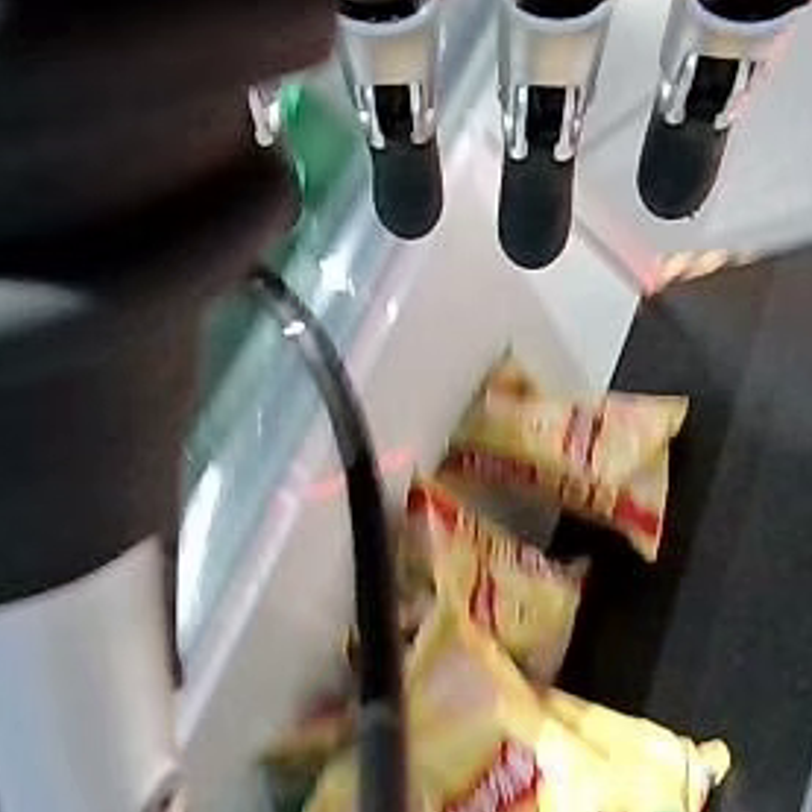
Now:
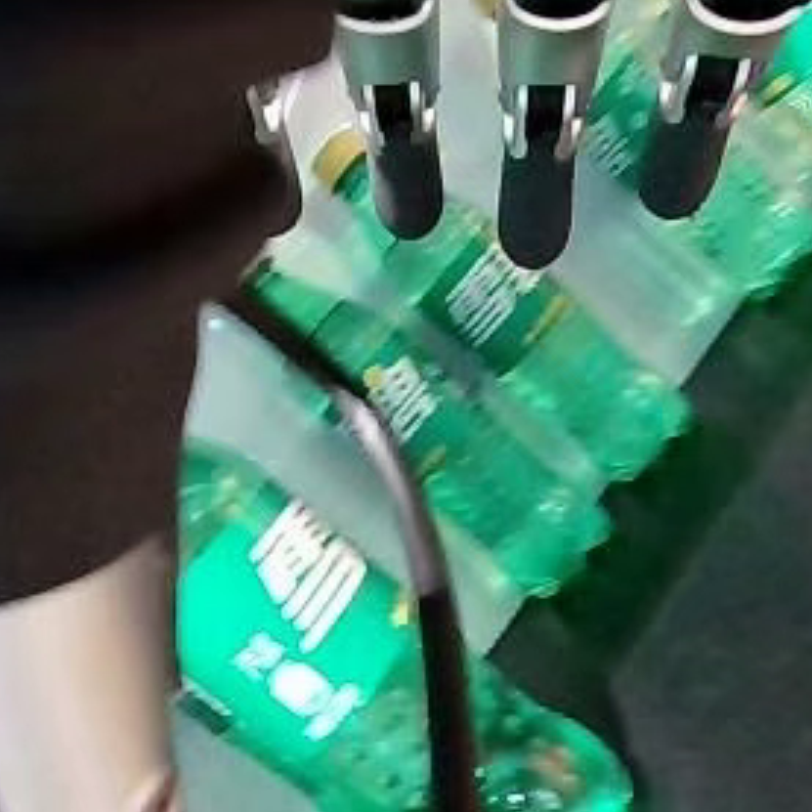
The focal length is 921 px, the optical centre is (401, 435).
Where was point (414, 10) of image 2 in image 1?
on the gripper
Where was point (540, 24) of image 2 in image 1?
on the gripper
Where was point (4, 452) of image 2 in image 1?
on the gripper
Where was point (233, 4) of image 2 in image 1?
on the gripper
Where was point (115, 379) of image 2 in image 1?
on the gripper
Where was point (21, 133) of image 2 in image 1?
on the gripper
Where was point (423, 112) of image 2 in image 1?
on the gripper
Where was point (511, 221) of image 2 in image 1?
on the gripper
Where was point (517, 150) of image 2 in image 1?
on the gripper
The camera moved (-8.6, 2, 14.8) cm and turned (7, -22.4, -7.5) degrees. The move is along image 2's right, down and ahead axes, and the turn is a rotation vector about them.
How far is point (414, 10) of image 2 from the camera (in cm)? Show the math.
Match in image 1: it moves with the camera, so can't triangulate
Depth ≈ 14.3 cm
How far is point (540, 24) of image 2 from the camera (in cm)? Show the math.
Match in image 1: it moves with the camera, so can't triangulate
Depth ≈ 14.5 cm
